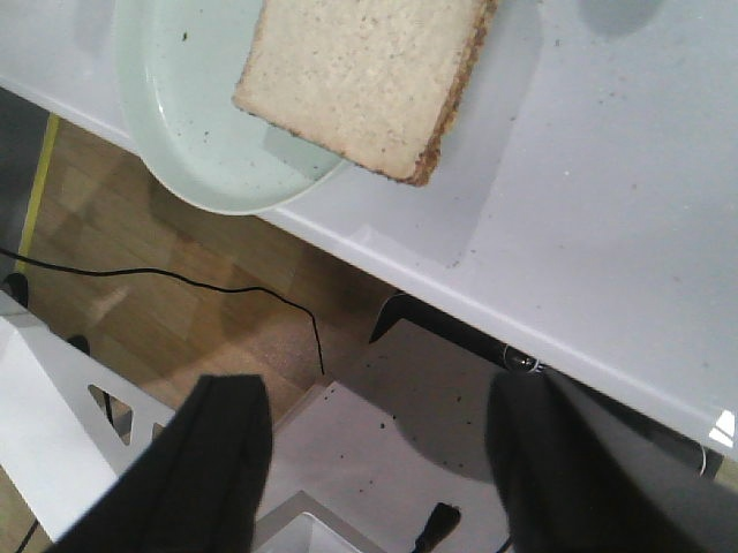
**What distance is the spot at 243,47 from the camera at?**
Its depth is about 11.6 inches.

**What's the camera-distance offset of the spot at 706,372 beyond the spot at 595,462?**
Approximately 4.5 inches.

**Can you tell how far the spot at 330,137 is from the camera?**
Approximately 9.1 inches.

